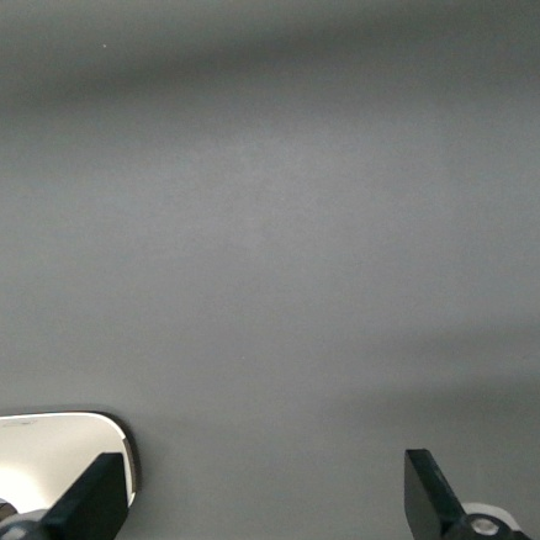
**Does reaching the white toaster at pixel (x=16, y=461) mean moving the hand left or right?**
left

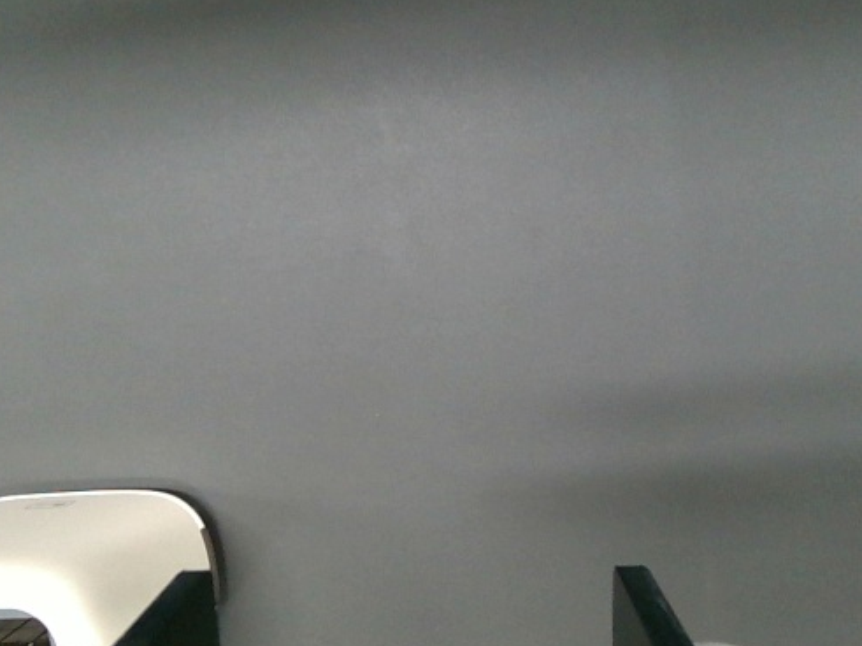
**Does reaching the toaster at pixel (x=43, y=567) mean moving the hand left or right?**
left

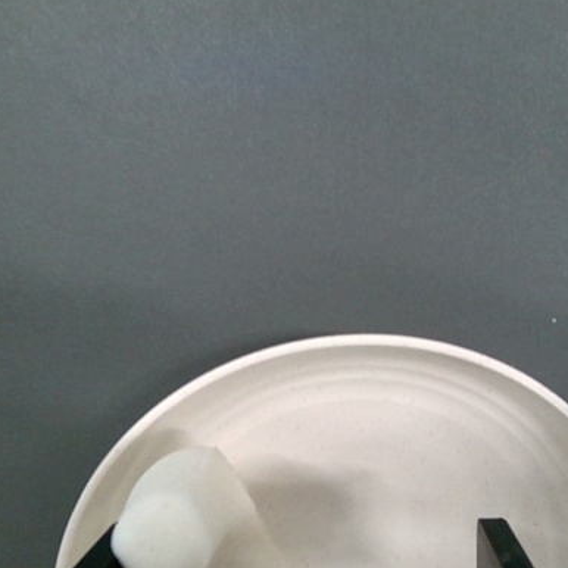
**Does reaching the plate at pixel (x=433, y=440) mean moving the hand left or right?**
right

